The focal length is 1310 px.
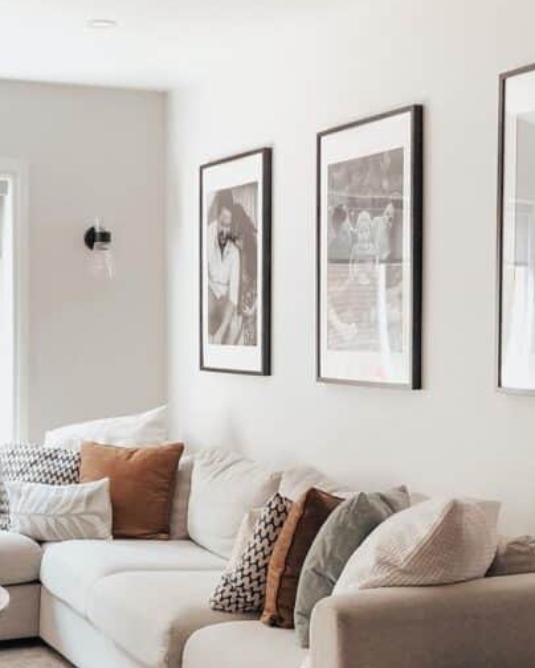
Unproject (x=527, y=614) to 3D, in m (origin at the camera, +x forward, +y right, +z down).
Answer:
(3.14, 0.62, 0.67)

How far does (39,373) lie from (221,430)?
1.00 meters

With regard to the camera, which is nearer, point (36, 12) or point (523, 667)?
point (523, 667)

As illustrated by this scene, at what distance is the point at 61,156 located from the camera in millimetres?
6370

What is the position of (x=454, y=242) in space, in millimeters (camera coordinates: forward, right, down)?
(4278, 600, -291)

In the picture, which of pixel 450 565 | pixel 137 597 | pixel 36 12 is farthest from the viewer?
pixel 36 12

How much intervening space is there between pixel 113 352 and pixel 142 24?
73.0 inches

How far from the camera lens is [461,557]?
3.14 metres

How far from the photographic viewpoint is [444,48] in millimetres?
4352

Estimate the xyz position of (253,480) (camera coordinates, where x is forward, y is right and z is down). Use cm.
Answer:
(496, -5, 56)

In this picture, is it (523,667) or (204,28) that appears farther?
(204,28)

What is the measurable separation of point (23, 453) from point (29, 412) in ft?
2.02

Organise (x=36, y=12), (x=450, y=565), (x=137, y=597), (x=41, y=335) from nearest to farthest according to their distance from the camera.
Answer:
(x=450, y=565) → (x=137, y=597) → (x=36, y=12) → (x=41, y=335)

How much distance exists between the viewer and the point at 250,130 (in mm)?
5672

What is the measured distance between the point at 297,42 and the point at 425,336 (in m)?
1.49

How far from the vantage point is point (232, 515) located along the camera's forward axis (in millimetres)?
4954

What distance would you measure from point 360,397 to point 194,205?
182cm

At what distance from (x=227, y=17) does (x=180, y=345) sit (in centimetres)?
185

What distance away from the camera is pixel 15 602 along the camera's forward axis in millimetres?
5221

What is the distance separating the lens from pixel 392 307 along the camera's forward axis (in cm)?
457

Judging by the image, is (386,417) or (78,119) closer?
(386,417)

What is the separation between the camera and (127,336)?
6498mm

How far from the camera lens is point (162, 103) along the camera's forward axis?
6.58m
